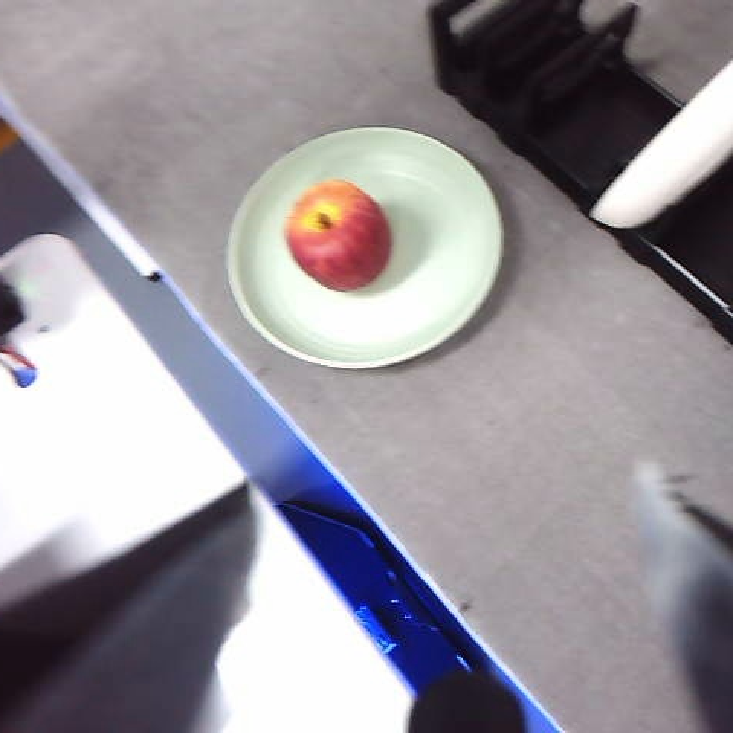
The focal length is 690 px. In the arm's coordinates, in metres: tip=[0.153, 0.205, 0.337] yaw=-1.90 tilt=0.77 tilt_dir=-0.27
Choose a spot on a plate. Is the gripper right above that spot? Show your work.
Plate: at (445, 231)
Where the gripper would land: (473, 608)
Error right in the picture: about -0.023 m
Error up in the picture: about 0.272 m
Picture right, in the arm's axes = (cos(yaw), sin(yaw)) = (cos(-1.90), sin(-1.90)) = (-0.323, -0.946)
Picture up, in the arm's axes = (-sin(yaw), cos(yaw)) = (0.946, -0.323)
Move = error right * picture right + error up * picture up = -0.023 * (-0.323, -0.946) + 0.272 * (0.946, -0.323) = (0.265, -0.066) m
Goal = tip + move = (0.153, 0.205) + (0.265, -0.066) = (0.418, 0.139) m
Length of the move = sqrt(0.265^2 + (-0.066)^2) = 0.273 m
Lined up (within 0.02 m)? 0.273 >= 0.02, so no
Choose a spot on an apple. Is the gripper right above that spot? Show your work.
Apple: at (339, 234)
Where the gripper would land: (473, 608)
Error right in the picture: about -0.089 m
Error up in the picture: about 0.231 m
Picture right, in the arm's axes = (cos(yaw), sin(yaw)) = (cos(-1.90), sin(-1.90)) = (-0.323, -0.946)
Picture up, in the arm's axes = (-sin(yaw), cos(yaw)) = (0.946, -0.323)
Move = error right * picture right + error up * picture up = -0.089 * (-0.323, -0.946) + 0.231 * (0.946, -0.323) = (0.247, 0.010) m
Goal = tip + move = (0.153, 0.205) + (0.247, 0.010) = (0.400, 0.215) m
Length of the move = sqrt(0.247^2 + 0.010^2) = 0.247 m
Lined up (within 0.02 m)? 0.247 >= 0.02, so no
